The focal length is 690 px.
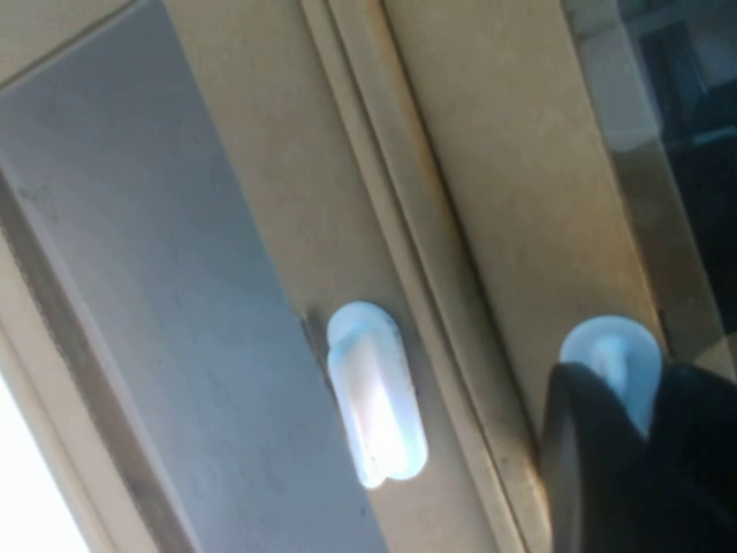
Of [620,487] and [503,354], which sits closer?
[620,487]

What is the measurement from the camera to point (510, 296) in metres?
0.12

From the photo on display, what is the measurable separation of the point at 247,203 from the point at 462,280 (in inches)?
1.76

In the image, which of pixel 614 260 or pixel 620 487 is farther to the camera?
pixel 614 260

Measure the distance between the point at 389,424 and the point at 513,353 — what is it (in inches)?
1.04

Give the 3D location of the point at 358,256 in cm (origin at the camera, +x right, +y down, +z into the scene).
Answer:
(0.0, -0.5, 12.9)

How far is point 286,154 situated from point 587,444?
7.5 cm

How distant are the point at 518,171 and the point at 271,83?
47mm

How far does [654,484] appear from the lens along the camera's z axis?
6.9 cm

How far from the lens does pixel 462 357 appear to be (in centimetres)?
12.5

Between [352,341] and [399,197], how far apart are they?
2.8 centimetres

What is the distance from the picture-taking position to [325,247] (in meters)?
0.13

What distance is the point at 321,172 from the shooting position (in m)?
0.13

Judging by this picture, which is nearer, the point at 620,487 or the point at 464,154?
the point at 620,487

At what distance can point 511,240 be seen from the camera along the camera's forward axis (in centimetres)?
11.7

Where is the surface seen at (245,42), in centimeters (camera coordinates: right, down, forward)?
(-2.0, -4.3, 12.5)

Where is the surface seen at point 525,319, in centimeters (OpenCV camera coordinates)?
(2.9, 0.6, 12.0)

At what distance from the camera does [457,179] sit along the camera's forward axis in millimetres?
118

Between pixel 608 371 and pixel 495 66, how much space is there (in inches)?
2.05

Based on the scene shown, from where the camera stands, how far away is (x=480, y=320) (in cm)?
12.4

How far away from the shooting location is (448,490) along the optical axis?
134mm
